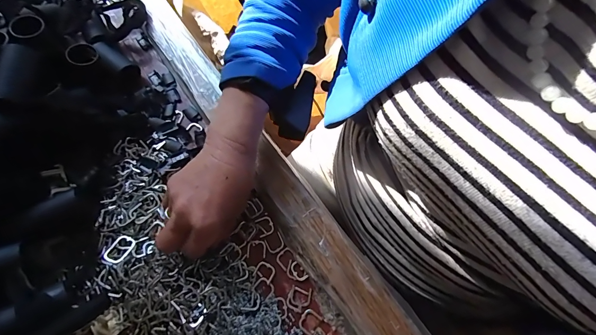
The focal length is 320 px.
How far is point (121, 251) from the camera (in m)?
0.30
